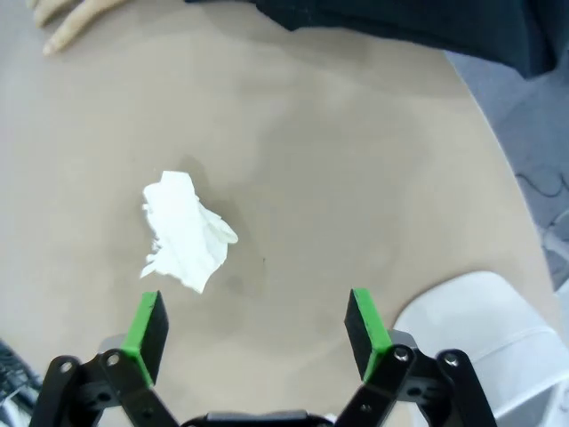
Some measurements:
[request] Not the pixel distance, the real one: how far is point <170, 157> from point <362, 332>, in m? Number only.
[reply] 0.177
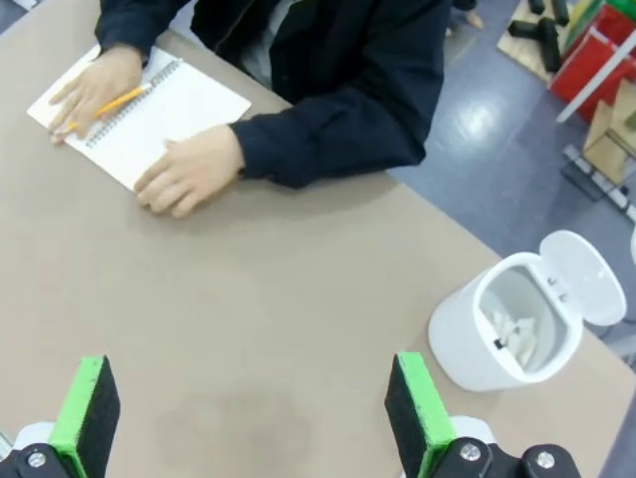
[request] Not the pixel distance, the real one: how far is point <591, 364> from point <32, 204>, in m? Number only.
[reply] 0.822
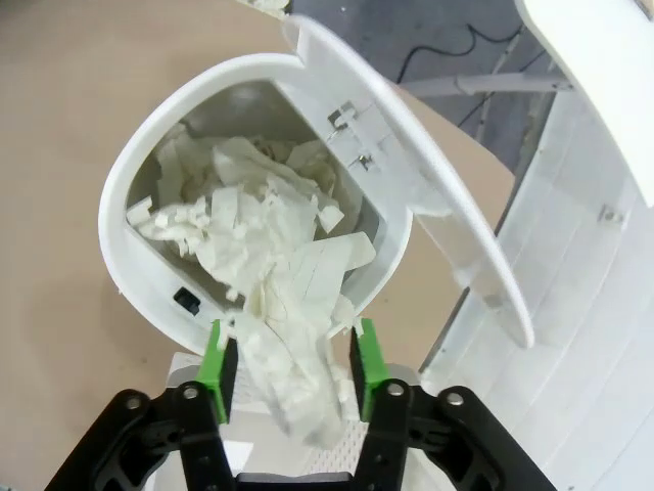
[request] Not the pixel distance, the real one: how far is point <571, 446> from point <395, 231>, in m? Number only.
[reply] 1.291
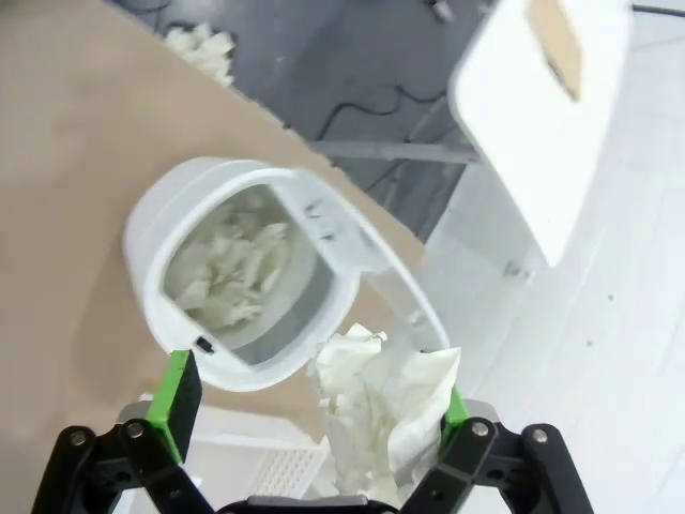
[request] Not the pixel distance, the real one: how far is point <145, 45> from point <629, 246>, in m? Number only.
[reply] 1.524
